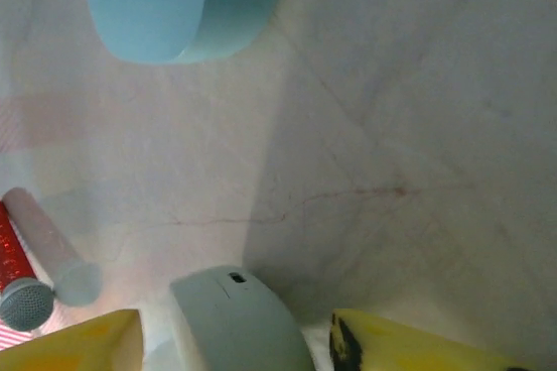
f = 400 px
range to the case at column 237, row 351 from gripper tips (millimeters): 5
